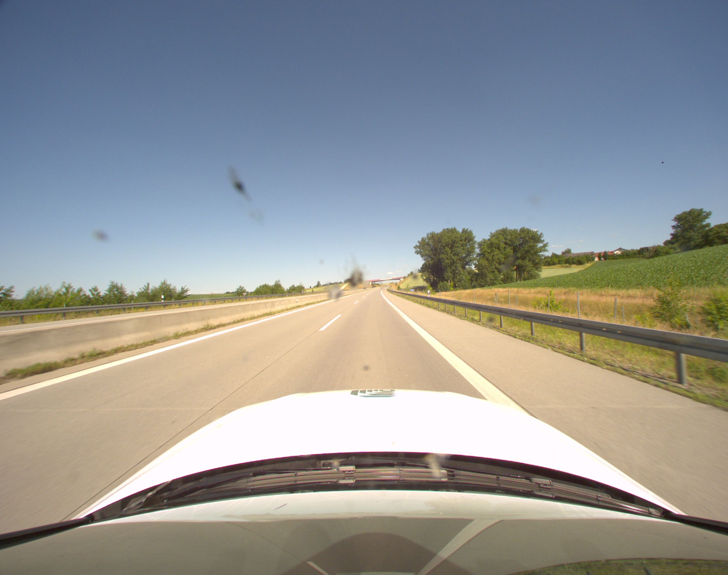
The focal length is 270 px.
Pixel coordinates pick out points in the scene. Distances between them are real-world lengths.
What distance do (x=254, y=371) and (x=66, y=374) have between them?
140 inches

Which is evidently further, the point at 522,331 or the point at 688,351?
the point at 522,331

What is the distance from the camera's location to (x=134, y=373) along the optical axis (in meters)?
5.08

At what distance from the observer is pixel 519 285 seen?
60022 mm

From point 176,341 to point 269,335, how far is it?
2661mm

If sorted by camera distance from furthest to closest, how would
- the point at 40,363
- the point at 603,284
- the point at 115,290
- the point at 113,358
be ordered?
the point at 603,284 → the point at 115,290 → the point at 113,358 → the point at 40,363

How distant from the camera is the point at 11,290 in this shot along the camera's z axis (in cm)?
2087

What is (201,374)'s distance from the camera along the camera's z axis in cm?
488

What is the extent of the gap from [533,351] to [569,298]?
2850 centimetres

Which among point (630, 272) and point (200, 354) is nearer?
point (200, 354)

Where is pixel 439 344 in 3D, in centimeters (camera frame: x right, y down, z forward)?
(187, 155, 725)

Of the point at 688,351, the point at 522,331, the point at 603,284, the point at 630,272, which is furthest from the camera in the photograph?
the point at 630,272

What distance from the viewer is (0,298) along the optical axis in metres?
20.3

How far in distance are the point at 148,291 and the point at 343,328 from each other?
31486mm

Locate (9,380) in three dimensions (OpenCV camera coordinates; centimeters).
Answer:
(-629, 163, 477)

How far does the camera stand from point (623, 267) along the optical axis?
59331mm

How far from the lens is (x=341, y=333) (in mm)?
9316

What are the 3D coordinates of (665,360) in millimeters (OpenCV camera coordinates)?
(5787, 1432, 5317)

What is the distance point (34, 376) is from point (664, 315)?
20.9 meters

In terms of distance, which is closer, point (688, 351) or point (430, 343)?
point (688, 351)

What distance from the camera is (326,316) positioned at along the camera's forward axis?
15.3 metres

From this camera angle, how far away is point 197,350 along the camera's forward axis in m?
6.97

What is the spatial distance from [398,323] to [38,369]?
9.95m
